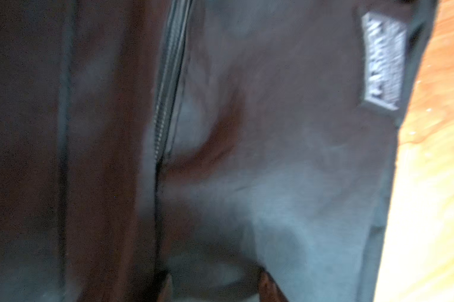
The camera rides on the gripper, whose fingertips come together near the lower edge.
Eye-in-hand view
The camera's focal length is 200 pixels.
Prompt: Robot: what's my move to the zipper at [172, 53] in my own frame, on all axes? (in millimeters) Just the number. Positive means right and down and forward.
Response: (-17, -92, 46)

